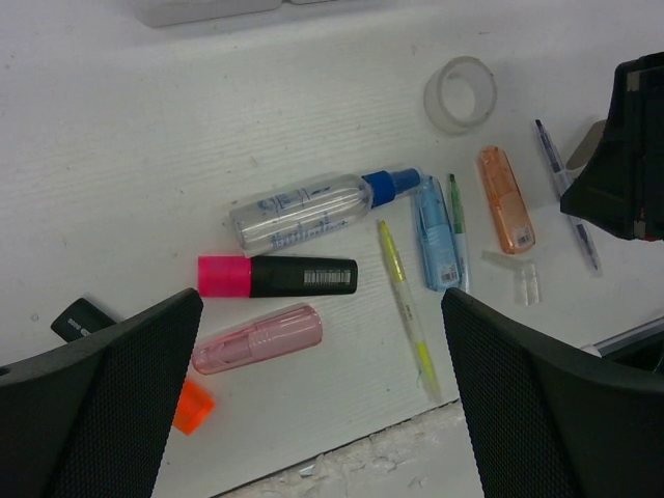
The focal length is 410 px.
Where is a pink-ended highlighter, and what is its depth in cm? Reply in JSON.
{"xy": [278, 276], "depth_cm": 25.9}
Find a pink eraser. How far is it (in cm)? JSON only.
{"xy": [257, 338], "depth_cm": 26.0}
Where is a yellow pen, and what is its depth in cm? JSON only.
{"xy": [407, 309], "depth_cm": 29.5}
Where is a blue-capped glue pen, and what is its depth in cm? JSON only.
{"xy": [312, 208], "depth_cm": 25.0}
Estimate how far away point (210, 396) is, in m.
0.264
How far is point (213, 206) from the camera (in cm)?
26.1
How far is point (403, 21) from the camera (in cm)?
29.0
